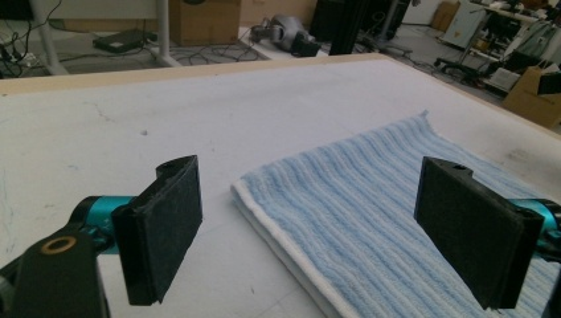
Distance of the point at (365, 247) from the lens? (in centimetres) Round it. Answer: 19 centimetres.
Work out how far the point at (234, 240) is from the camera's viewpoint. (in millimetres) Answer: 174 millimetres.
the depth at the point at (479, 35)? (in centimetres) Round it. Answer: 344 centimetres.
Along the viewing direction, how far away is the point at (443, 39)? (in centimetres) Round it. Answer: 381 centimetres.
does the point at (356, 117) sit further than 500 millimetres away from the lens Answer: No.
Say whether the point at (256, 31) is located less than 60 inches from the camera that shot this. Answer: No.
